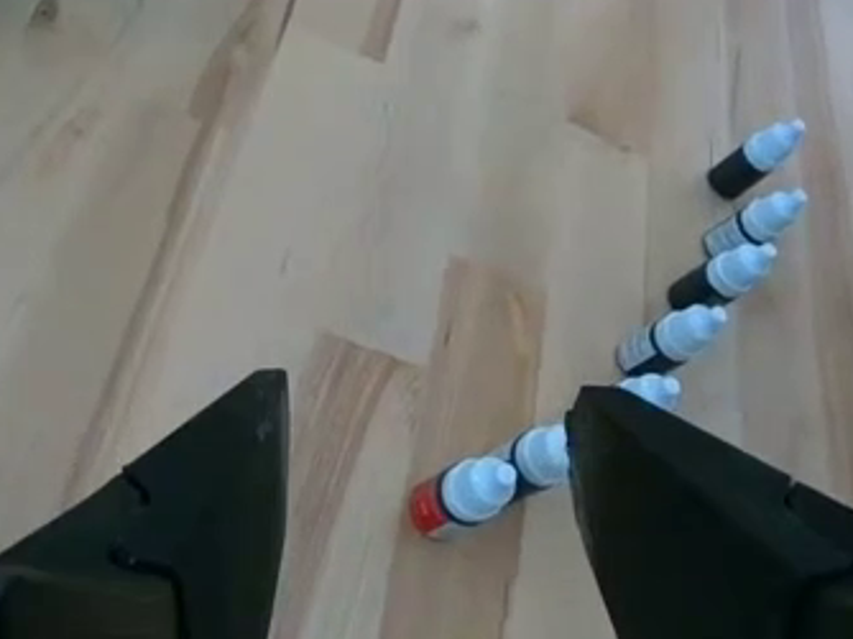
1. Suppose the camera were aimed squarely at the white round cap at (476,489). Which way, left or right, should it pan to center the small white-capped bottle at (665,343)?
right
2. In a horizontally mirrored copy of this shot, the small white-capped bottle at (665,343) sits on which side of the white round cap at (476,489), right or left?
left
